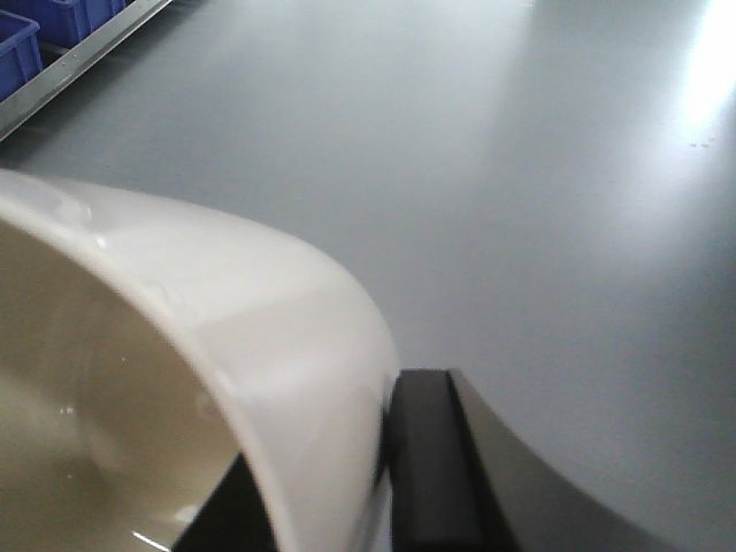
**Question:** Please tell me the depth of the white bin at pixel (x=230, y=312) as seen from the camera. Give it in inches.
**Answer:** The white bin at pixel (x=230, y=312) is at a depth of 3.6 in.

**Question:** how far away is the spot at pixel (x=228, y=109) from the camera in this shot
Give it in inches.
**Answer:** Looking through the camera, the spot at pixel (x=228, y=109) is about 77.2 in away.

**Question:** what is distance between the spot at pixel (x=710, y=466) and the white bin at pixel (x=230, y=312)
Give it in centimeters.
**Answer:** The vector from the spot at pixel (x=710, y=466) to the white bin at pixel (x=230, y=312) has a length of 127.0 cm.

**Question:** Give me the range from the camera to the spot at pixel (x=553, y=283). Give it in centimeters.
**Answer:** The distance from the camera to the spot at pixel (x=553, y=283) is 141.2 cm.

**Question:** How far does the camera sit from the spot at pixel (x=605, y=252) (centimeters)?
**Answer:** The range from the camera to the spot at pixel (x=605, y=252) is 147.9 cm.

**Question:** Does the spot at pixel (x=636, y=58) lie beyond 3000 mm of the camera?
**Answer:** No.

